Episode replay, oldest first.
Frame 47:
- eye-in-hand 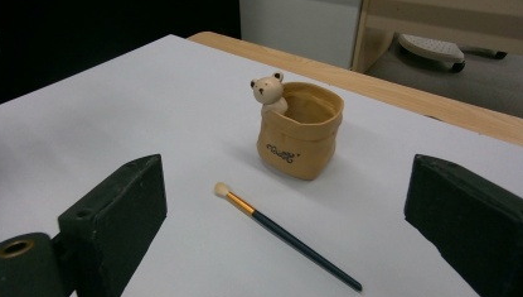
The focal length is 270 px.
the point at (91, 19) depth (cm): 113.2
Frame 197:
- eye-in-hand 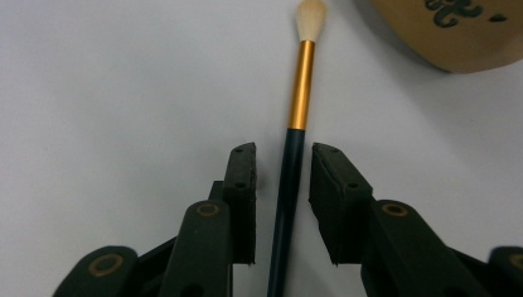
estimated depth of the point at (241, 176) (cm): 7.6
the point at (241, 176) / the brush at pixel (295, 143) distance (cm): 3.8
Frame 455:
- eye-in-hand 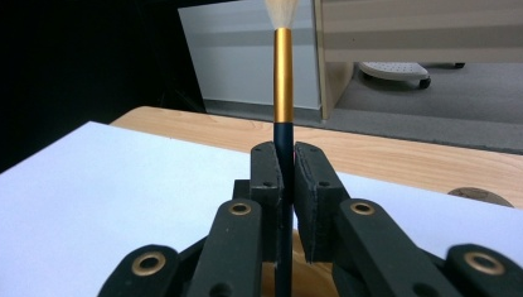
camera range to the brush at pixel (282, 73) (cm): 9.6
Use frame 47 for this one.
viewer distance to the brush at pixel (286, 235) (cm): 23.8
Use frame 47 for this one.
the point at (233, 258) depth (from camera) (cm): 22.9
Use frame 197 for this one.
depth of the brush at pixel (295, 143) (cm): 10.7
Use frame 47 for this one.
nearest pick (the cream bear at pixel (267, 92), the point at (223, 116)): cream bear at pixel (267, 92)
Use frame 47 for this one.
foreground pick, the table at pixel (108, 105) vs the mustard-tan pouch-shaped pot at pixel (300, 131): mustard-tan pouch-shaped pot
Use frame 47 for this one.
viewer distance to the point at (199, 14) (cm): 153.8
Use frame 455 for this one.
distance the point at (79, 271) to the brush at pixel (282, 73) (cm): 24.0
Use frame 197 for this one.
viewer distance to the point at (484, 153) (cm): 11.2
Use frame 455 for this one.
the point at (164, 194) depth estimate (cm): 28.2
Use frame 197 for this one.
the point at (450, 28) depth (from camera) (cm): 8.7
